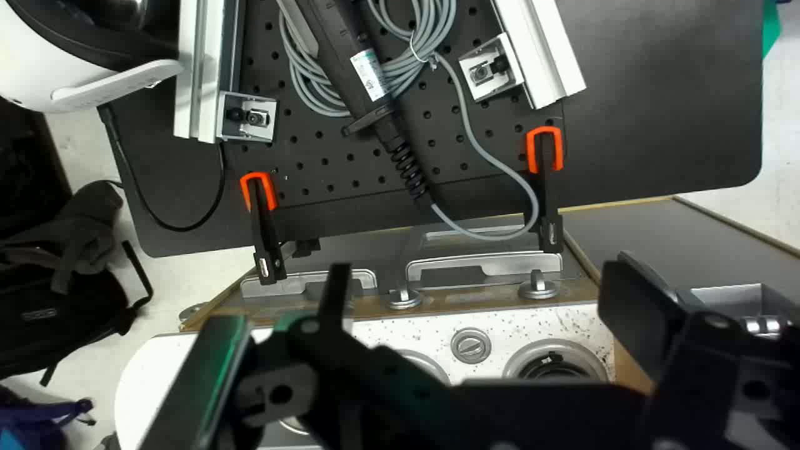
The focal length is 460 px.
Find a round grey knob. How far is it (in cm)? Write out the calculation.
Position in the image: (470, 344)
Edge pixels: (451, 346), (490, 346)
Apparent size = 490 - 451 = 39 px
True size ≈ 5.2 cm
Distance = focal length * true size / apparent size = 460 * 5.2 / 39 = 61.3 cm
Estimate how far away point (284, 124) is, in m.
0.437
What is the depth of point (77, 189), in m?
1.286
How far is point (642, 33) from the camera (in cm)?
36.8
